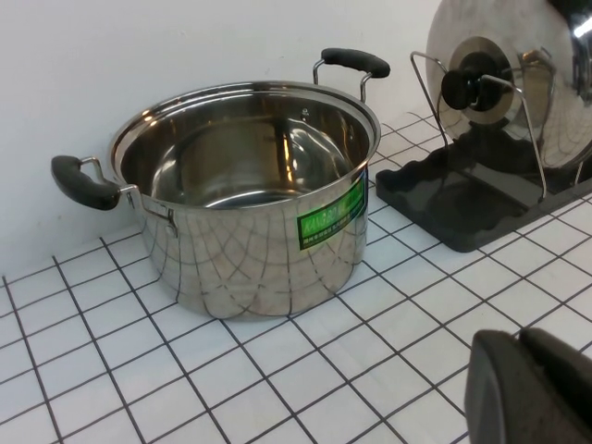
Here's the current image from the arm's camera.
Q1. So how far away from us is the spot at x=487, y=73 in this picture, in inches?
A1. 20.9 in

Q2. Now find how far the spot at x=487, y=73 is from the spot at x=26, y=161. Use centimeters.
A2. 44.4 cm

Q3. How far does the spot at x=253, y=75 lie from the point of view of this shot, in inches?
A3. 24.4 in

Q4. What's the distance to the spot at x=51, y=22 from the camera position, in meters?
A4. 0.488 m

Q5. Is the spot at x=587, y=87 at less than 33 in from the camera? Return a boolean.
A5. True

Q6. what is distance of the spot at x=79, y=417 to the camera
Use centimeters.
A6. 42.3 cm

